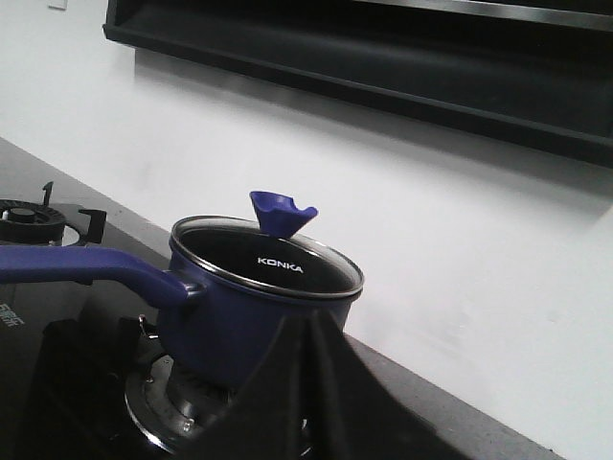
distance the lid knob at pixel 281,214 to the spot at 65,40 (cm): 99.7
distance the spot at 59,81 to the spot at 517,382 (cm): 112.1
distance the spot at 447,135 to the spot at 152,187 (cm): 58.9
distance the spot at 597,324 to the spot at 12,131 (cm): 136.8
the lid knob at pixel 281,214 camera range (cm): 35.4
